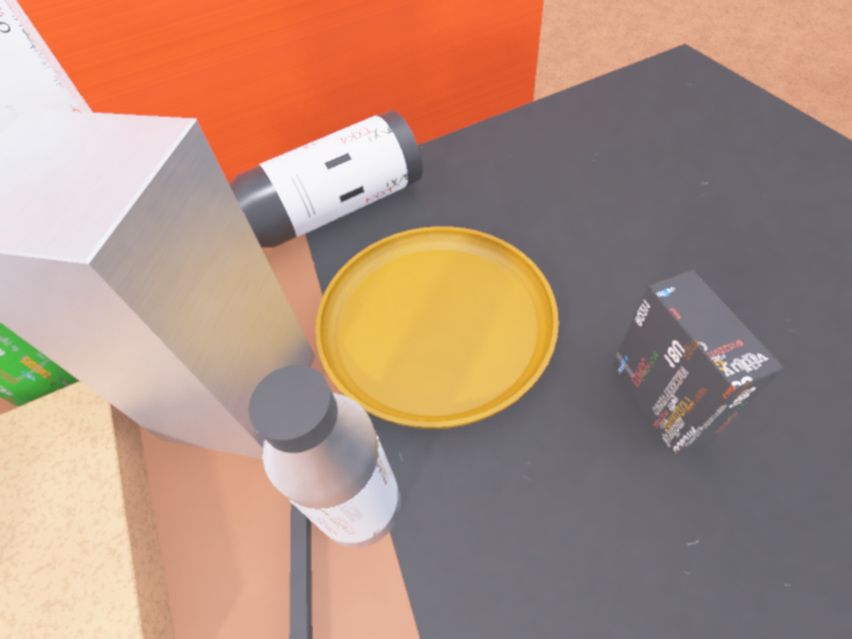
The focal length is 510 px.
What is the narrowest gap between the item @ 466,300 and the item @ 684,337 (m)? 0.039m
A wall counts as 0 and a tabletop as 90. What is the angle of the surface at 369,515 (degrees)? 0 degrees
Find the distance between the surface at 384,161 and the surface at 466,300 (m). 0.132m
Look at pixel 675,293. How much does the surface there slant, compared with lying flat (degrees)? 0 degrees
